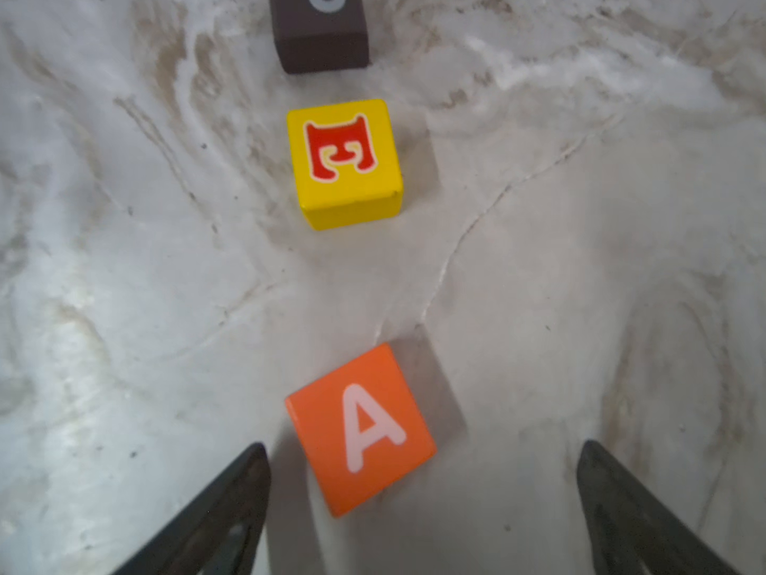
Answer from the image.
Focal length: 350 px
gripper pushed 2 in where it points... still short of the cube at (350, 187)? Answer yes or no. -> no
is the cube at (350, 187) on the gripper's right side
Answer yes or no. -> no
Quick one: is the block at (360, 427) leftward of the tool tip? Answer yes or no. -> yes
